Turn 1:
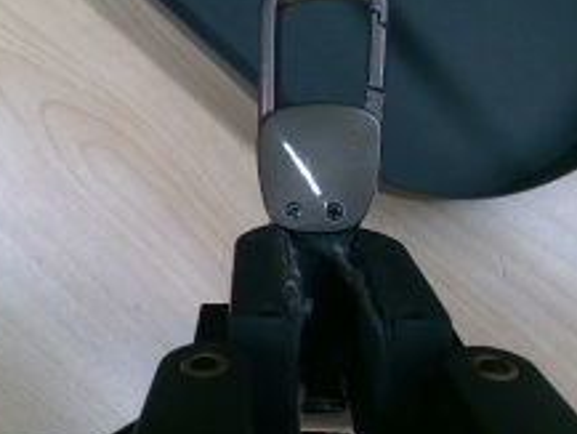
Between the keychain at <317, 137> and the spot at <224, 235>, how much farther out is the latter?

5.1 inches

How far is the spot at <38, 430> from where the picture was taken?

8.6 inches

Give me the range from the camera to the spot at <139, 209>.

8.7 inches

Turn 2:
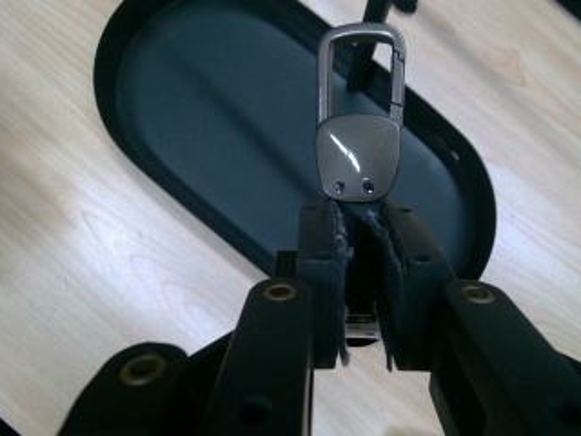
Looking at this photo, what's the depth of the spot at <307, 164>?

11.2 inches

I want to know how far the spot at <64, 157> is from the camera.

11.5 inches

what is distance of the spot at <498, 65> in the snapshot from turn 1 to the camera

9.0 inches

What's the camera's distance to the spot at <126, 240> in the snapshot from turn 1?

8.7 inches

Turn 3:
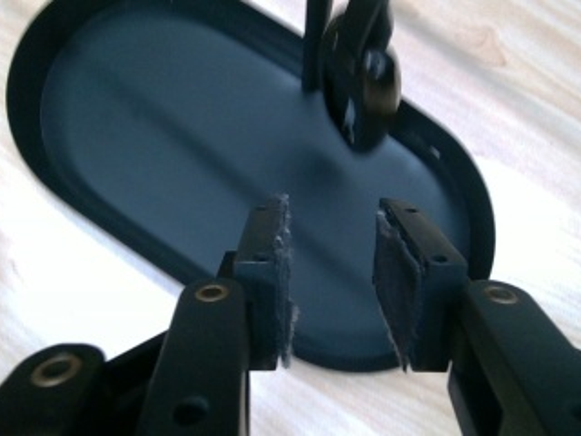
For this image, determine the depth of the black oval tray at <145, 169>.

9.8 inches

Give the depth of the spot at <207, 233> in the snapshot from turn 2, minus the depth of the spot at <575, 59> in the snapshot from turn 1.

2.2 inches

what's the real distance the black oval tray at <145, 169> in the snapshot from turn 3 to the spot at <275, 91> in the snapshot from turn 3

3.7 inches

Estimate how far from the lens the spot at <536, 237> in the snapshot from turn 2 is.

10.9 inches

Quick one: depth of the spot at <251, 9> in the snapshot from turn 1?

8.8 inches

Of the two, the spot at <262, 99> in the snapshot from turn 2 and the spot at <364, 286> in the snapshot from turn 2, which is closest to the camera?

the spot at <364, 286> in the snapshot from turn 2

